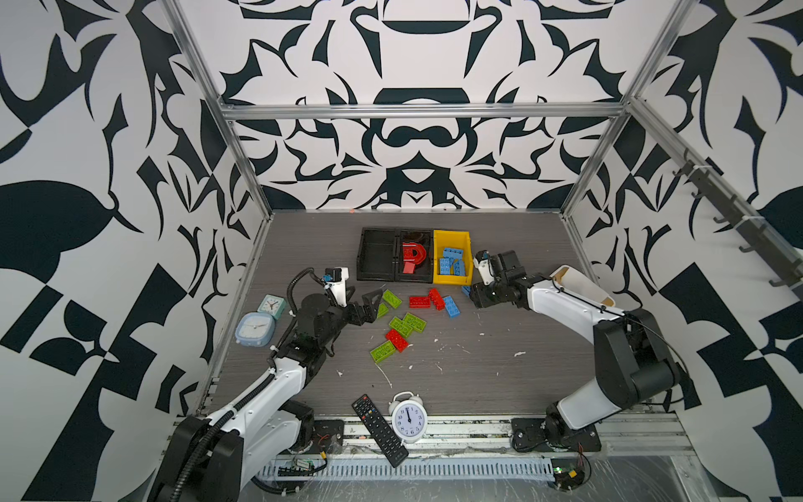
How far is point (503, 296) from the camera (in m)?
0.771
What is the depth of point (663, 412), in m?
0.828
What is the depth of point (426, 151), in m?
1.090
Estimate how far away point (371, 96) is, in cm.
94.4
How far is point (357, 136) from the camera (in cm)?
104.2
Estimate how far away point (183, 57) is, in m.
0.821
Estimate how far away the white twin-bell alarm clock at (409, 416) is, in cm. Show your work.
Actual size ~ 8.8 cm
Opposite edges: (391, 420), (427, 411)
Size in the image = sqrt((427 - 391)**2 + (420 - 411)**2) = 37 px
Focal length ~ 320 px
Distance = focal length * actual size / size in the image = 320 * 8.8 / 37 = 76.1 cm
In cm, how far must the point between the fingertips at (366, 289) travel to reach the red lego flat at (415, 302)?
20.7
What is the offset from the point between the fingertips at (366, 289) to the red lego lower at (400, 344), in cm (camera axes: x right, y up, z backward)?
8.9, -16.0, -5.5
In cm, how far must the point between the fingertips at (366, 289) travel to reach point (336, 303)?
10.9
